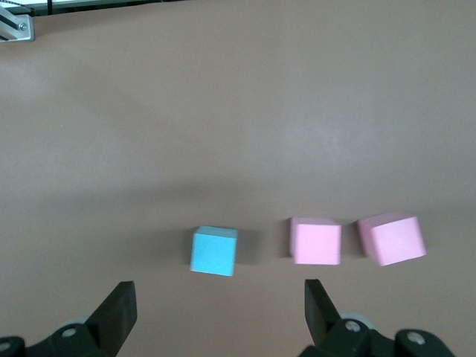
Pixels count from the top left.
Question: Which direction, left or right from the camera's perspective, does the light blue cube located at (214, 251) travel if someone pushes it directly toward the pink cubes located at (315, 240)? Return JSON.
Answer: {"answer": "right"}

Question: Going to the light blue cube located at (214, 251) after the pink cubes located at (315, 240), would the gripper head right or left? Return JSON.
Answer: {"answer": "left"}

